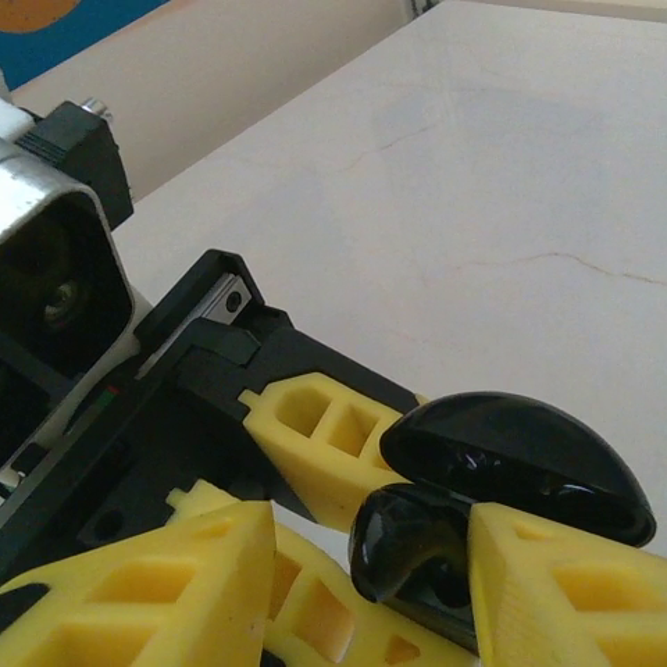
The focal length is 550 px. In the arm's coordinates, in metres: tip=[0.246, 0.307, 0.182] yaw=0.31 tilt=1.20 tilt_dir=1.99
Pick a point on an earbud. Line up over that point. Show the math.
Earbud: pixel (409, 549)
Going straight down, the gripper lands at: (371, 529)
Offset right in the image ~ 0.007 m
Offset up in the image ~ -0.007 m
Image right, in the arm's axes = (cos(yaw), sin(yaw)) = (cos(0.31), sin(0.31)) = (0.952, 0.305)
Image up, in the arm's axes = (-sin(yaw), cos(yaw)) = (-0.305, 0.952)
Move = offset right * image right + offset up * image up = 0.007 * (0.952, 0.305) + (-0.007) * (-0.305, 0.952) = (0.009, -0.005) m
New position = tip + move = (0.246, 0.307) + (0.009, -0.005) = (0.255, 0.302) m
Distance to move = sqrt(0.009**2 + (-0.005)**2) = 0.010 m
Lined up to begin with (within 0.02 m)? 0.010 < 0.02, so yes
